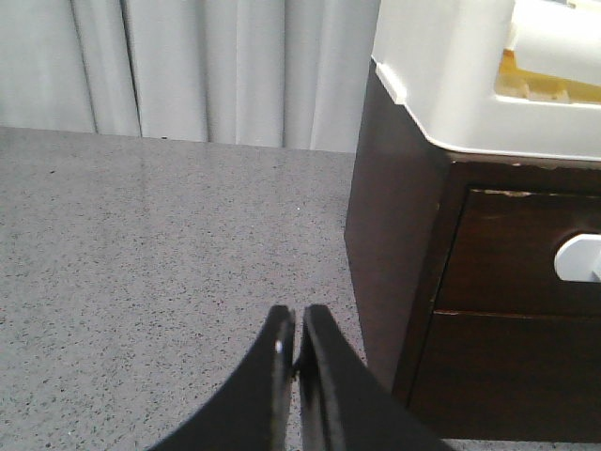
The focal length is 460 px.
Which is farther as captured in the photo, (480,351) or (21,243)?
(21,243)

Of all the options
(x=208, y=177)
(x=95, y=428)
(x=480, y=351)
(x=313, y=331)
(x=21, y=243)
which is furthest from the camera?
(x=208, y=177)

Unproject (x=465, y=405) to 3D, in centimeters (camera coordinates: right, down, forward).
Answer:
(10.8, 13.0, 30.7)

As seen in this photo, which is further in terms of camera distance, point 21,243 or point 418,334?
point 21,243

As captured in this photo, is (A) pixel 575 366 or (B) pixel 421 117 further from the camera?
(A) pixel 575 366

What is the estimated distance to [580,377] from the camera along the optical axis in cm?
29.6

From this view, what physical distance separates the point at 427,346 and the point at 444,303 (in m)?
0.033

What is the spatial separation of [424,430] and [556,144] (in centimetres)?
20.6

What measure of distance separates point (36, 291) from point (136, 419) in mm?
176

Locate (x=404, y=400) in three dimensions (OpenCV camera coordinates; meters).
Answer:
(0.067, 0.126, 0.303)

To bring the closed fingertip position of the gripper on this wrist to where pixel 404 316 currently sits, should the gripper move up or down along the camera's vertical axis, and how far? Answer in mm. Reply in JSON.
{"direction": "down", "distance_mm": 33}

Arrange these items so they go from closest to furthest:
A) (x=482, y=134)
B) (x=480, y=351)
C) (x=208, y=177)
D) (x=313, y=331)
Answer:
(x=313, y=331)
(x=482, y=134)
(x=480, y=351)
(x=208, y=177)

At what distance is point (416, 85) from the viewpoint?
27.2 centimetres

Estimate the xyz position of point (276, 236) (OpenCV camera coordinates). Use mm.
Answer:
(-28, 34, 530)

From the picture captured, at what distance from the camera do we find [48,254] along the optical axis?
0.470m

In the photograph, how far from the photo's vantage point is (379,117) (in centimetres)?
38.4

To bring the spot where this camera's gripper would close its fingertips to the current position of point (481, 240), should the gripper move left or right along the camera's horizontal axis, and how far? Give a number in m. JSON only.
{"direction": "right", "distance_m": 0.095}

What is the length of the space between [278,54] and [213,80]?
10.6cm

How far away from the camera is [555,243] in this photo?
24.8 centimetres

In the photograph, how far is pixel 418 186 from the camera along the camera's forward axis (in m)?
0.268

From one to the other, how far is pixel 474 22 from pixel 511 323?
17.0 cm

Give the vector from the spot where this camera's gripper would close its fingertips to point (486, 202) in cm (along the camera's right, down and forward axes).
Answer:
(9.4, -3.5, 11.8)

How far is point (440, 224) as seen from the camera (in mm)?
238

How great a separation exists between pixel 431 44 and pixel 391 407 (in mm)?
221

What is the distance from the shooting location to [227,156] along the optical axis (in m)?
0.706

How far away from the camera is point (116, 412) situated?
0.325 metres

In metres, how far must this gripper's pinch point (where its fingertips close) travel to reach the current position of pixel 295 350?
0.237
